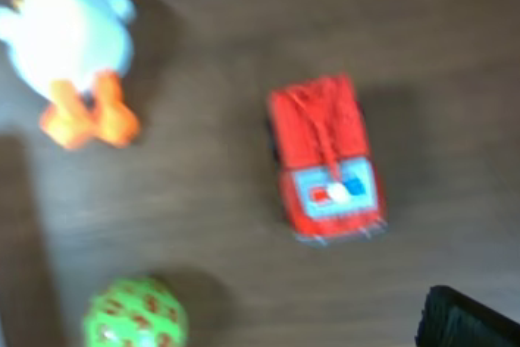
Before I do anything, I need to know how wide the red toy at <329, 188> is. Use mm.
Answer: 51
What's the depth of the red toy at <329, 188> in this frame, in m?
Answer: 0.260
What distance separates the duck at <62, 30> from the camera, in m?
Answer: 0.303
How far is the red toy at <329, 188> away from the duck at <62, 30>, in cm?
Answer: 19.0
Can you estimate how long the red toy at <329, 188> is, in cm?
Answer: 9.4
